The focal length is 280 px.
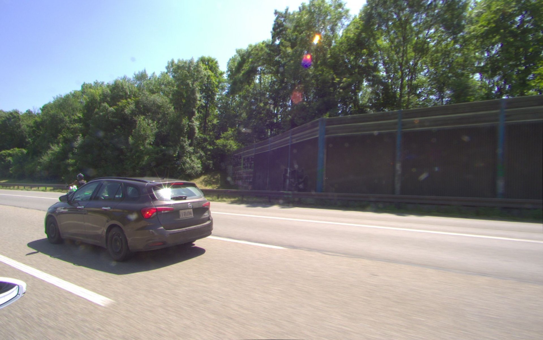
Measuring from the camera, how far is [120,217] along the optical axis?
4929 millimetres

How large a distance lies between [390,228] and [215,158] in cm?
3732

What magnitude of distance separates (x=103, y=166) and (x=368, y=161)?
1533 inches

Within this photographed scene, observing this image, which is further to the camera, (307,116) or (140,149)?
(140,149)

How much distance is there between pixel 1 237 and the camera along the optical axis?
6.98 m

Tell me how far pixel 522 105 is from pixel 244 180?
23.1 meters

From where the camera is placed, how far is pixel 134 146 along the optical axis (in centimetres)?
3470

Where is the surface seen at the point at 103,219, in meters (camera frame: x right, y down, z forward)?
(-3.18, 0.80, 5.24)

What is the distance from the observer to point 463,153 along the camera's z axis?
40.8ft

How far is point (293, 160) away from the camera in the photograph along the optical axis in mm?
19168

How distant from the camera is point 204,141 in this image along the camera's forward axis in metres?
42.1

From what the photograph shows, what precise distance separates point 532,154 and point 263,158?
17.7 meters

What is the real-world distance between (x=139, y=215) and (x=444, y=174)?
1300cm

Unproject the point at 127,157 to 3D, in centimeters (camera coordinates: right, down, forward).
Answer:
(-1889, -225, 3646)

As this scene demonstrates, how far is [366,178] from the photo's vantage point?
48.1 feet

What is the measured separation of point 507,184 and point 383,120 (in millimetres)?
5802

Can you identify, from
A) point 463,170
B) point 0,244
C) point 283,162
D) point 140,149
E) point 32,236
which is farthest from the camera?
point 140,149

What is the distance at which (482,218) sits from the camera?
416 inches

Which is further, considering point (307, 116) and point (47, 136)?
point (47, 136)

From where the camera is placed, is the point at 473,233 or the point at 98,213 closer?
the point at 98,213

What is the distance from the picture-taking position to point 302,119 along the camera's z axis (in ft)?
65.8

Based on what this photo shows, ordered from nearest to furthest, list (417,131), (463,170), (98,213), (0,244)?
(98,213)
(0,244)
(463,170)
(417,131)

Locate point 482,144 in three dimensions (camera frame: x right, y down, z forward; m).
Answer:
(9.16, -1.27, 12.11)
